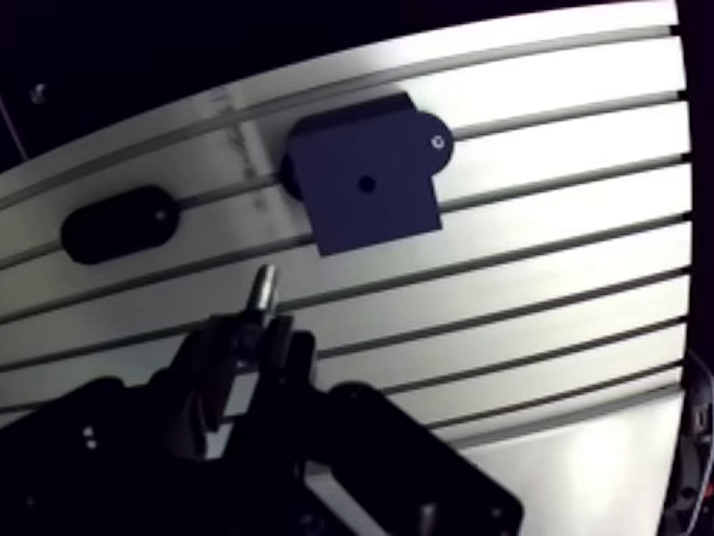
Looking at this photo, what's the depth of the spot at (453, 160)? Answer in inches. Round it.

15 inches

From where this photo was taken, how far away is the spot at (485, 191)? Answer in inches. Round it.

15 inches

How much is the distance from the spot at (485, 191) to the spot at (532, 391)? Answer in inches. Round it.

8 inches

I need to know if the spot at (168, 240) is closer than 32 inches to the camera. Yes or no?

Yes

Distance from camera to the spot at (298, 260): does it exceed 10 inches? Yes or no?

Yes

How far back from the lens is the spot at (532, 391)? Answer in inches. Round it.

18 inches

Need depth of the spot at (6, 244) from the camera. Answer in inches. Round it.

16 inches

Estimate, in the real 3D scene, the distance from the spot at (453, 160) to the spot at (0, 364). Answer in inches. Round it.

18 inches

